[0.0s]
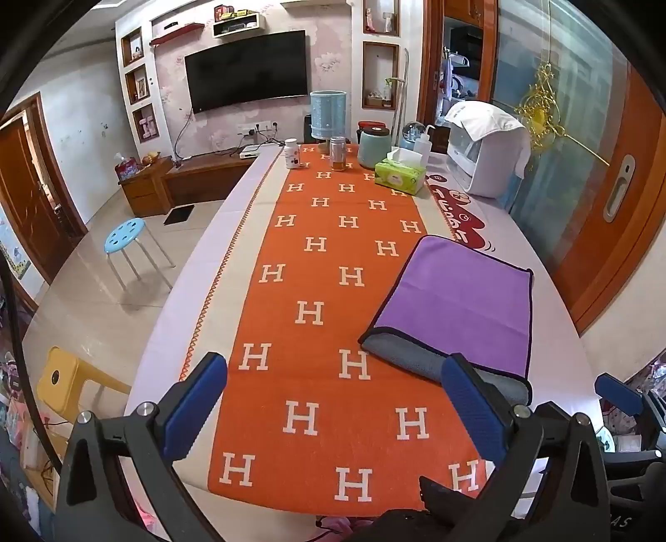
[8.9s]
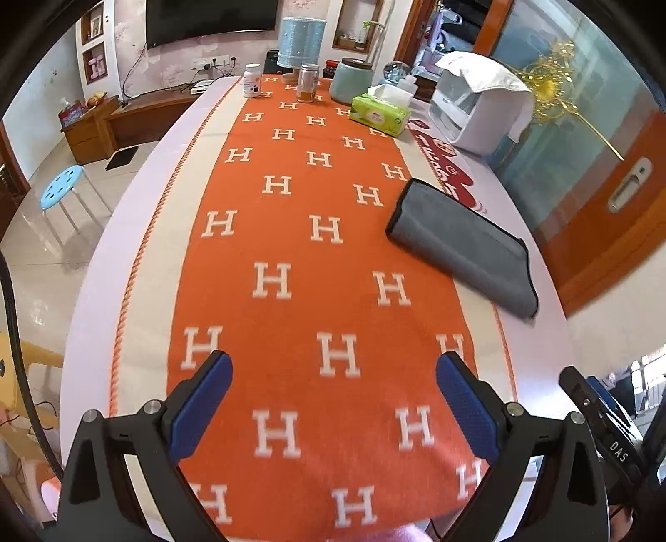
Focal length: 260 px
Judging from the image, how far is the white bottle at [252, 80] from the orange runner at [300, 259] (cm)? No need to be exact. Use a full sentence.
The Euclidean distance from the white bottle at [252, 80] to the orange runner at [300, 259] measures 58 cm.
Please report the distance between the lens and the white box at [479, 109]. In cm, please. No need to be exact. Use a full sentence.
From the lens, the white box at [479, 109] is about 47 cm away.
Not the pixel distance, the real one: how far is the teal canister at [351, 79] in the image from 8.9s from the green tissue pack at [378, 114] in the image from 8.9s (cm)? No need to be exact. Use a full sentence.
Measured in 3D, the distance from the teal canister at [351, 79] in the image from 8.9s to the green tissue pack at [378, 114] in the image from 8.9s is 16 cm.
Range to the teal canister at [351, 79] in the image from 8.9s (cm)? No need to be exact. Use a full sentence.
Judging by eye, the teal canister at [351, 79] in the image from 8.9s is 53 cm from the camera.
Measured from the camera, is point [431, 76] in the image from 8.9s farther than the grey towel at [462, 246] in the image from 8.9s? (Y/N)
Y.
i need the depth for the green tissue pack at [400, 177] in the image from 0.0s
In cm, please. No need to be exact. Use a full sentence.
In camera coordinates, the green tissue pack at [400, 177] in the image from 0.0s has a depth of 67 cm.
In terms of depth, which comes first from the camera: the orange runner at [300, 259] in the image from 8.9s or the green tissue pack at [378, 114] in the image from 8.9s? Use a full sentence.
Of the orange runner at [300, 259] in the image from 8.9s and the green tissue pack at [378, 114] in the image from 8.9s, nearest the camera position is the orange runner.
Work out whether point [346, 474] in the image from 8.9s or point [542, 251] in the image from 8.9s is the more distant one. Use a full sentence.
From the camera's viewpoint, the farther of point [346, 474] in the image from 8.9s and point [542, 251] in the image from 8.9s is point [542, 251] in the image from 8.9s.
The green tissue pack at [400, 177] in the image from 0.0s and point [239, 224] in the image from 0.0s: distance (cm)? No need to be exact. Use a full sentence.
Taking depth into account, the green tissue pack at [400, 177] in the image from 0.0s and point [239, 224] in the image from 0.0s are 46 cm apart.
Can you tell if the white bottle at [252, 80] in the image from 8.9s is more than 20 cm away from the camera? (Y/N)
Y.
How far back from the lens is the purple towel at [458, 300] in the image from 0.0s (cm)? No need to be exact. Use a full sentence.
The estimated depth of the purple towel at [458, 300] in the image from 0.0s from the camera is 43 cm.
